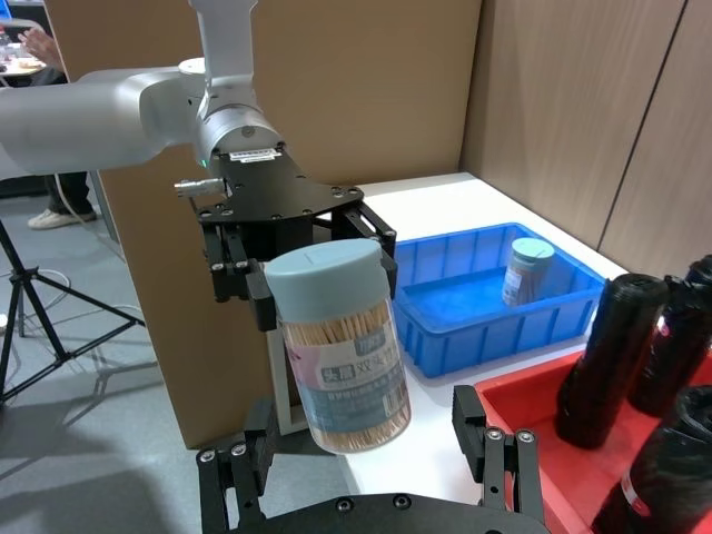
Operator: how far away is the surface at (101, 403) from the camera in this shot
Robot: Approximately 121.8 centimeters.
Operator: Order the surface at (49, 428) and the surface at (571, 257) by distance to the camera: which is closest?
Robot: The surface at (571, 257).
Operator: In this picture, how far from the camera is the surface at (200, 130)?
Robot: Approximately 31.5 centimeters.
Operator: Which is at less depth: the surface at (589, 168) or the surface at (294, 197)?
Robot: The surface at (294, 197).
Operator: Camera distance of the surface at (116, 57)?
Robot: Approximately 63.1 centimeters.
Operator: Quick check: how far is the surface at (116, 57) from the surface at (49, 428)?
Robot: Approximately 101.9 centimeters.
